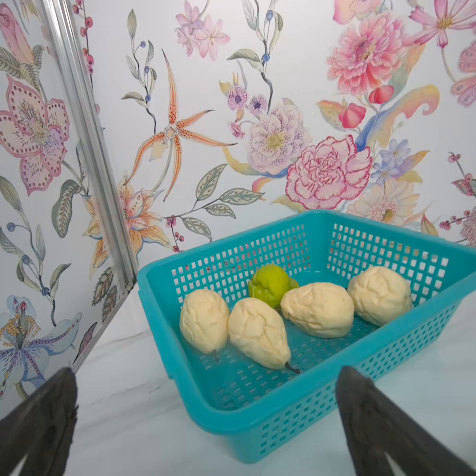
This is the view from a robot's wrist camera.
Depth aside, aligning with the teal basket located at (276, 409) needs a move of 44 mm to the right and 85 mm down.
